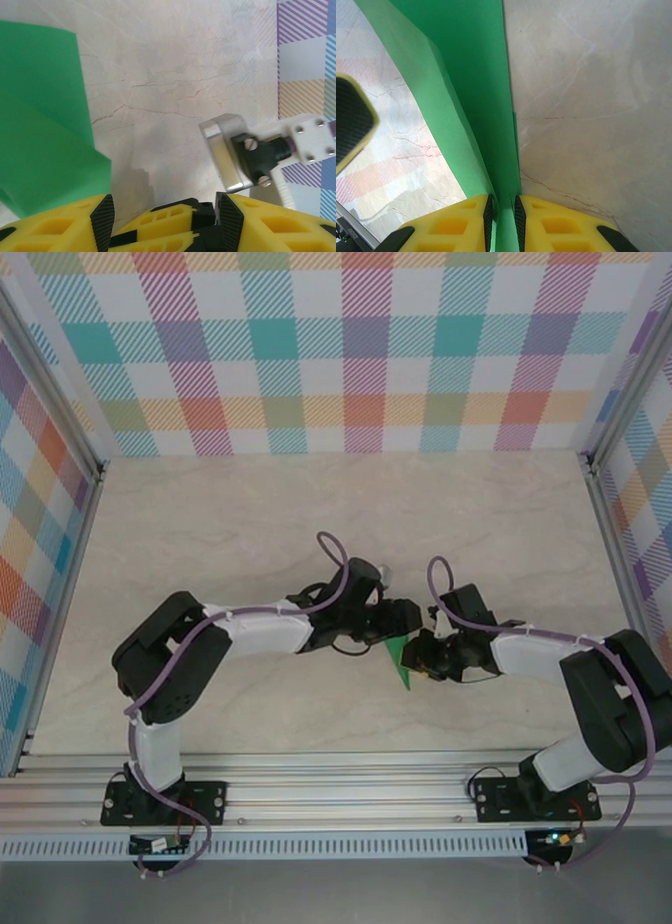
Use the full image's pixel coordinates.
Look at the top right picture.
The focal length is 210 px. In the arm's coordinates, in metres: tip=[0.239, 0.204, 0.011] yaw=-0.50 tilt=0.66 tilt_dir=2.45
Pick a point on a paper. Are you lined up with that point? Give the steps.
Paper: pixel (470, 79)
Where the gripper would land if it went straight down: (506, 202)
Error right in the image: about -0.018 m
Error up in the image: about 0.054 m
Image right, in the arm's axes = (cos(yaw), sin(yaw)) = (cos(-0.50), sin(-0.50)) = (0.878, -0.479)
Image up, in the arm's axes = (-sin(yaw), cos(yaw)) = (0.479, 0.878)
Move = error right * image right + error up * image up = -0.018 * (0.878, -0.479) + 0.054 * (0.479, 0.878) = (0.010, 0.056) m
Target = tip + move = (0.239, 0.204) + (0.010, 0.056) = (0.249, 0.260) m
Distance to move = sqrt(0.010^2 + 0.056^2) = 0.057 m
Lined up (within 0.02 m)? 0.057 >= 0.02, so no
